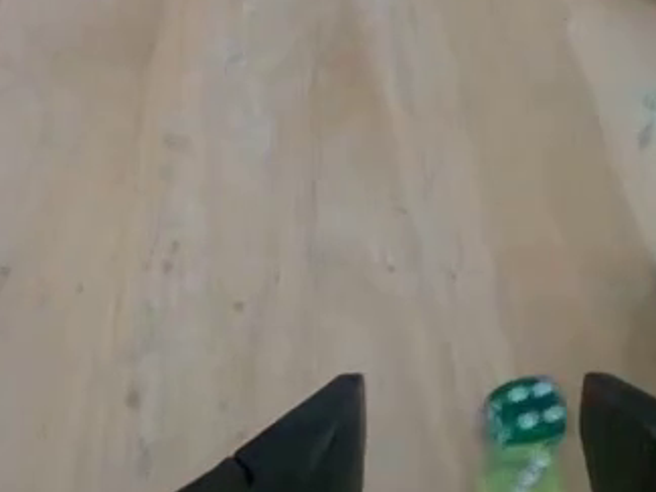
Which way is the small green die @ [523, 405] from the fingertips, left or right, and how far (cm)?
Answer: Maybe 1.3 cm to the right.
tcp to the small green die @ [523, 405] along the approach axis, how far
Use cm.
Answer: Around 2.6 cm forward.
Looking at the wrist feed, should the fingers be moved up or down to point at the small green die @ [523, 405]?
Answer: Shift down.
